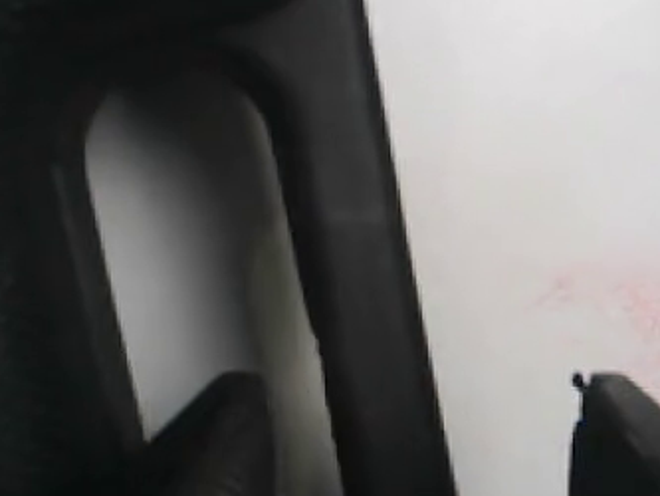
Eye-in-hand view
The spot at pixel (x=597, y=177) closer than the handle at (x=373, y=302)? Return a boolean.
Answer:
false
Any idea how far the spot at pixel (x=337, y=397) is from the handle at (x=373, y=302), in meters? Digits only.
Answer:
0.012
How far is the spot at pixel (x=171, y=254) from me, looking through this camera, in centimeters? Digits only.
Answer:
14.3
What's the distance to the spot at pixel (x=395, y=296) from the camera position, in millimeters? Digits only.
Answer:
113
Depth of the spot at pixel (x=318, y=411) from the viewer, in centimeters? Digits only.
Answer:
14.8
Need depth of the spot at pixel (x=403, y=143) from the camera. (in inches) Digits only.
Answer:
6.0
